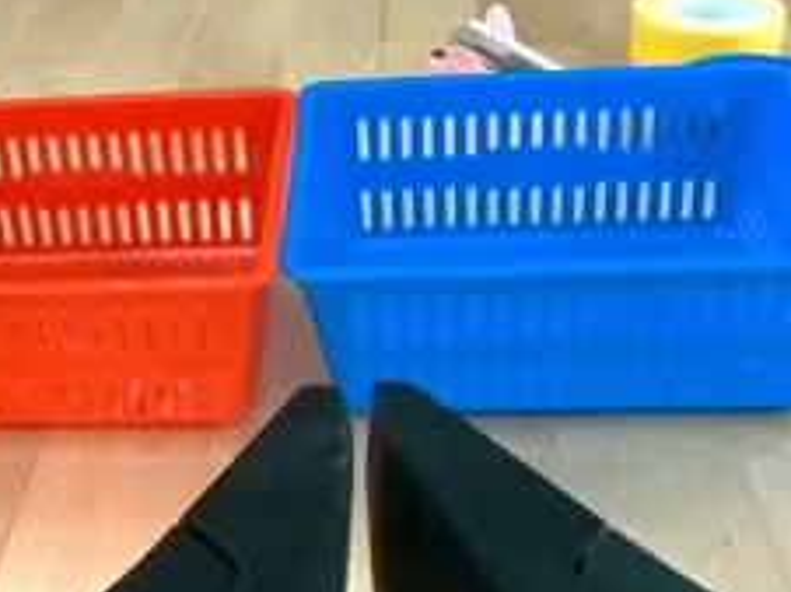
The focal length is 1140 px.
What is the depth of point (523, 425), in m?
0.31
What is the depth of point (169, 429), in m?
0.32
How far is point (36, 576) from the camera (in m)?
0.28
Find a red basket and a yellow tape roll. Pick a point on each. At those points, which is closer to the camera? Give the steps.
Red basket: pixel (82, 296), depth ≈ 28.7 cm
Yellow tape roll: pixel (698, 19), depth ≈ 43.9 cm
Compare the depths: 28.7 < 43.9
Closer to the camera: red basket
